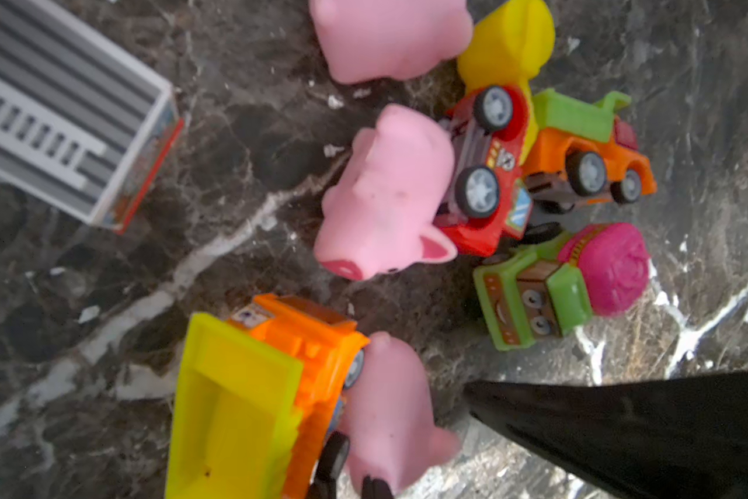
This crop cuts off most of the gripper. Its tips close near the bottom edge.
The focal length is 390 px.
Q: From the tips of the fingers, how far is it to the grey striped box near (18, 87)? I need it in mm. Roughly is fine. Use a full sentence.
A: Measured at the fingertips, my distance to the grey striped box near (18, 87) is 98 millimeters.
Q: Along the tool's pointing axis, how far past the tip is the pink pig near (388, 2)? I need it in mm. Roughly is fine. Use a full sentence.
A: Ignoring sideways offset, the pink pig near (388, 2) is ahead of the fingertips along the gripper's pointing direction by 50 millimeters.
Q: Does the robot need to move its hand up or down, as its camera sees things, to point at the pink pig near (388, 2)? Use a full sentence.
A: Judging by the wrist camera, the tool tip reaches alignment with the pink pig near (388, 2) by moving up.
